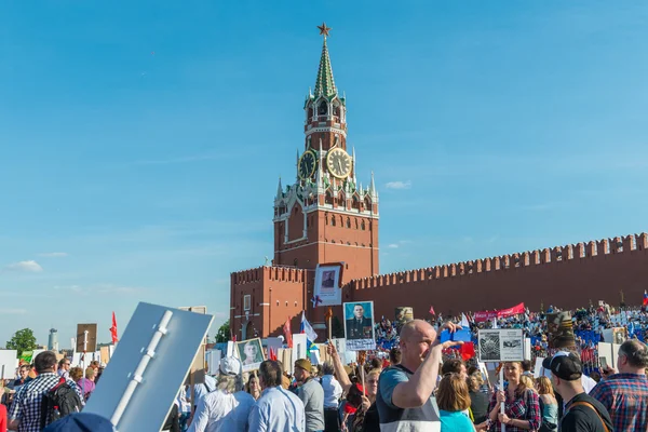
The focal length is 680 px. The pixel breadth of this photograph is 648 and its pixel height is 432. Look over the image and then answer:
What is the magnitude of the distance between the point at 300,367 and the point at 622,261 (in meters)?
27.0

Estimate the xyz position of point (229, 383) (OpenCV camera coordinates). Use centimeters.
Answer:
(-73, 129, 525)

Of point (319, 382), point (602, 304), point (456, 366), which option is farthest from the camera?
point (602, 304)

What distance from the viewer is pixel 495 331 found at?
29.5 feet

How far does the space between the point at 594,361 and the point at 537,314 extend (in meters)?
15.7

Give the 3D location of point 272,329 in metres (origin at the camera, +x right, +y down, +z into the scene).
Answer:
(-3.45, 7.67, 45.97)

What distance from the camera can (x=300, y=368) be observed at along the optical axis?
6.00m

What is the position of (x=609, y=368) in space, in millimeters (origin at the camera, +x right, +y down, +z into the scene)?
(2739, 1465, 6551)

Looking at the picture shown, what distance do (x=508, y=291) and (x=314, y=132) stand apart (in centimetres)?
2463

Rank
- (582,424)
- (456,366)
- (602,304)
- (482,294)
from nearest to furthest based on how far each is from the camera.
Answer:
(582,424), (456,366), (602,304), (482,294)

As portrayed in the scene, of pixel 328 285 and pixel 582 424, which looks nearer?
pixel 582 424

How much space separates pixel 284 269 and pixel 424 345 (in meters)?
44.9

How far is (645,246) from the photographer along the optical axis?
2878 centimetres

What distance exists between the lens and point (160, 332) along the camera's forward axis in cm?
269

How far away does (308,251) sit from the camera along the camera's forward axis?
50312 mm

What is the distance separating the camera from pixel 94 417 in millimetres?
1902

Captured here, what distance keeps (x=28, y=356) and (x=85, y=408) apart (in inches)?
651

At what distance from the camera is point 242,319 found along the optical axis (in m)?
48.2

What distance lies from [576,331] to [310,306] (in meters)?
25.2

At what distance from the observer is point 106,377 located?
2.70m

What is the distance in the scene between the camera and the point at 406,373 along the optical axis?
306 cm

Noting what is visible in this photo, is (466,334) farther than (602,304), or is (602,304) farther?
(602,304)

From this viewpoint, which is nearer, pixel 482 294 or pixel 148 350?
pixel 148 350
